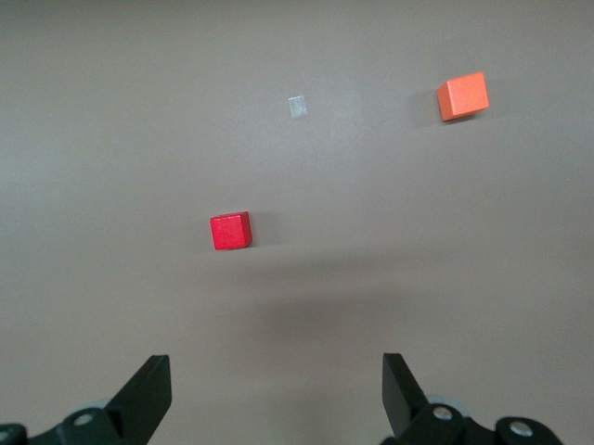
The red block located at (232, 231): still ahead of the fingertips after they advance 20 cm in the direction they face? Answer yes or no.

Yes.

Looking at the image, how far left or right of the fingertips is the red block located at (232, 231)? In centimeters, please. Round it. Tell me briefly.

9 cm left or so.

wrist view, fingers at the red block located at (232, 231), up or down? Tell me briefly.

Up, as the camera sees it.

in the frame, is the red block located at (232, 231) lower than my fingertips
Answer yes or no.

No.

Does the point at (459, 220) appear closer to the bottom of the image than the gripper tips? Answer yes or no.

No.

